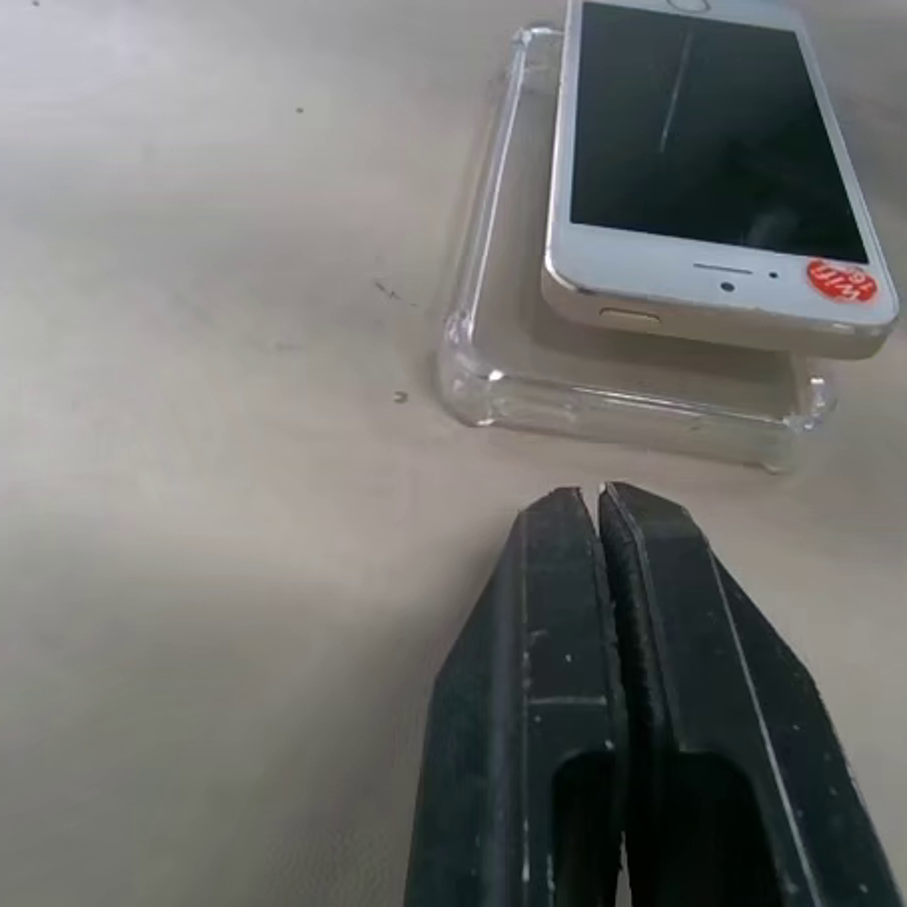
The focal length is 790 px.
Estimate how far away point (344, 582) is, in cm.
9.6
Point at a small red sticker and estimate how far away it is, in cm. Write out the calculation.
Position in the image: (840, 280)
Edge pixels: (807, 275), (875, 292)
Apparent size = √((875 - 807)² + (292 - 275)²) = 70 px
Actual size ≈ 1.0 cm
Depth = focal length · actual size / apparent size = 790 · 1.0 / 70 = 11.3 cm
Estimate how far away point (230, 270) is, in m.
0.126
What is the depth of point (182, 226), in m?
0.130
